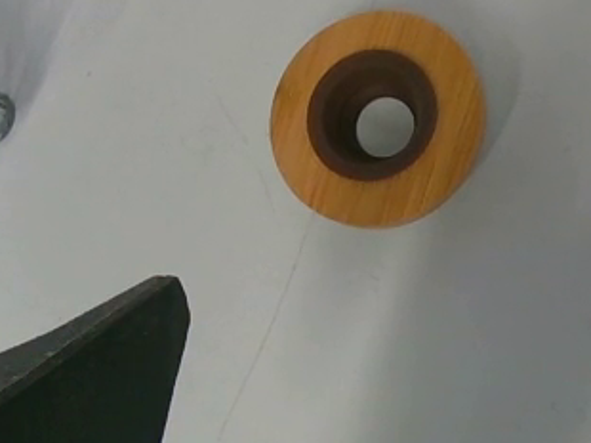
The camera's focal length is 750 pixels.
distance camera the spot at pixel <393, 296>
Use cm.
About 34.0 cm.
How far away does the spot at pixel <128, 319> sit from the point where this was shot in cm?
Approximately 12.7 cm.
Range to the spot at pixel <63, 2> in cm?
It's 44.5 cm away.
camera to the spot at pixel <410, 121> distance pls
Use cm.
Looks like 34.8 cm.
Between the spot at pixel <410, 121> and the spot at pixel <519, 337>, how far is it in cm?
11.1 cm
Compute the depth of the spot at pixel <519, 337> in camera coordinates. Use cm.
Its depth is about 31.5 cm.
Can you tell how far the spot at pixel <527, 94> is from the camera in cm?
Its depth is about 32.8 cm.
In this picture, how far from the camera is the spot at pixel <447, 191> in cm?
Its depth is about 31.5 cm.
